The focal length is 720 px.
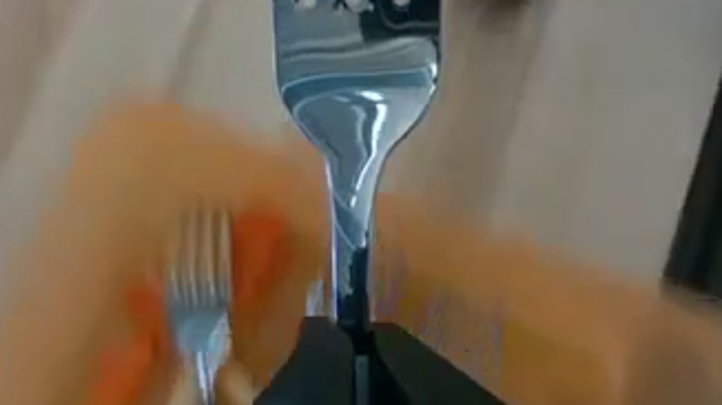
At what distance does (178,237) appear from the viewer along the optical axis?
0.25 meters

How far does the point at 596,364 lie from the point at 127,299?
0.16 metres

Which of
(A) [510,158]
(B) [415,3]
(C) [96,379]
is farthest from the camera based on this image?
(A) [510,158]

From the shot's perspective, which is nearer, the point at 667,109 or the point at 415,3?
the point at 415,3

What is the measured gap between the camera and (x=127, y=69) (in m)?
0.26

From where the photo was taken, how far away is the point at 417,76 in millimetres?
102

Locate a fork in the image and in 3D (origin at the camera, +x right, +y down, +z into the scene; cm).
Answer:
[351, 85], at (-0.2, -1.6, 10.2)

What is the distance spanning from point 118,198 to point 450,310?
0.12 m

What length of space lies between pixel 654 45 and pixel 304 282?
6.00 inches

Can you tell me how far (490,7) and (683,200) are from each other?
9.6 cm

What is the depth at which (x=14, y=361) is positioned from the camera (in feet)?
0.77

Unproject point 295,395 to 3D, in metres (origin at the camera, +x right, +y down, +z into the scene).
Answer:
(-0.007, 0.021, 0.078)

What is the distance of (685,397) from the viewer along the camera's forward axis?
0.24 m

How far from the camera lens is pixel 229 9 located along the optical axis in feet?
0.88

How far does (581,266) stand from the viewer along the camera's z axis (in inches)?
9.94

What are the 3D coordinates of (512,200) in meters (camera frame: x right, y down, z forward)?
(0.052, -0.001, 0.256)

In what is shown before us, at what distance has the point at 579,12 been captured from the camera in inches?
10.71

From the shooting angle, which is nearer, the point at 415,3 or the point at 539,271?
the point at 415,3
